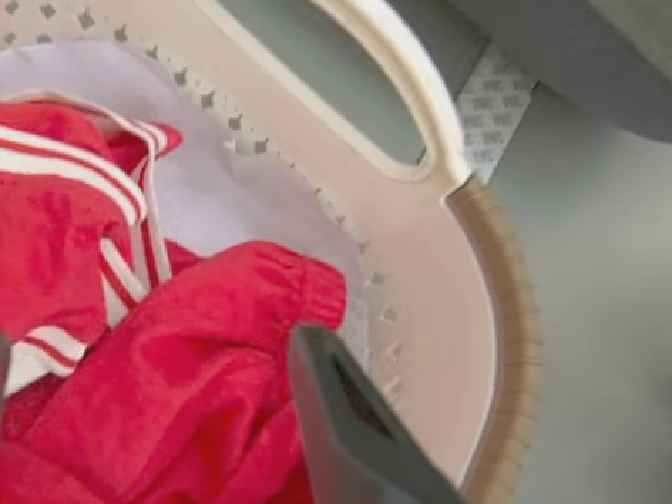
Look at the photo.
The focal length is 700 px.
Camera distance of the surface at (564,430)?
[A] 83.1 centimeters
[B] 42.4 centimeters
B

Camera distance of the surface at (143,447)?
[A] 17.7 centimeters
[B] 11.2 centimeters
A

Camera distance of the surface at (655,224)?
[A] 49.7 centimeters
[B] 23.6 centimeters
A

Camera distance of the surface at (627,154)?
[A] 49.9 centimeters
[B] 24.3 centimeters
A

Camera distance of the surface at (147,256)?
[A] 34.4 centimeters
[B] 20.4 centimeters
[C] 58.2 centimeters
B

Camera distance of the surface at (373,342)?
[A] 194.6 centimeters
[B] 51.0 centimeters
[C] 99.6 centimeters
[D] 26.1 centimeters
D

